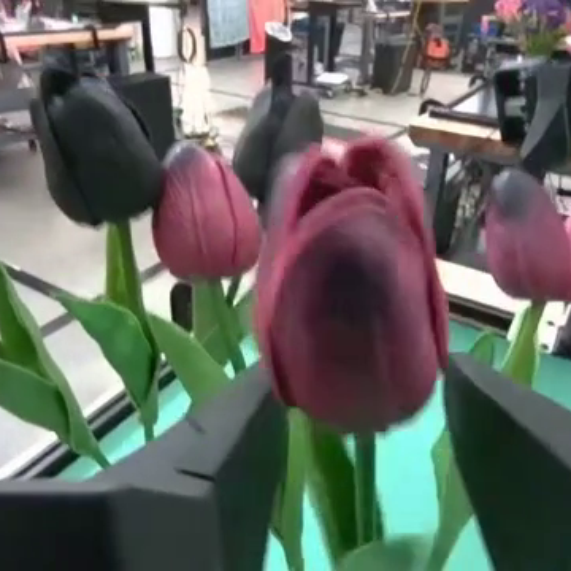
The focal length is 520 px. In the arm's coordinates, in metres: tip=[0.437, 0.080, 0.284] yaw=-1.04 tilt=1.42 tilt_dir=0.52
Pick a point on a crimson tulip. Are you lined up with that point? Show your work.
Crimson tulip: pixel (351, 302)
Spot straight below the gripper: (372, 379)
Error right in the picture ~ -0.007 m
Error up in the picture ~ -0.012 m (as if seen from straight overhead; perspective puts the point's pixel above the landing spot)
Picture right, in the arm's axes = (cos(yaw), sin(yaw)) = (cos(-1.04), sin(-1.04)) = (0.506, -0.862)
Picture up, in the arm's axes = (-sin(yaw), cos(yaw)) = (0.862, 0.506)
Move = error right * picture right + error up * picture up = -0.007 * (0.506, -0.862) + (-0.012) * (0.862, 0.506) = (-0.014, 0.000) m
New position = tip + move = (0.437, 0.080) + (-0.014, 0.000) = (0.423, 0.080) m
Distance to move = sqrt((-0.014)**2 + 0.000**2) = 0.014 m
Lined up (within 0.02 m)? 0.014 < 0.02, so yes
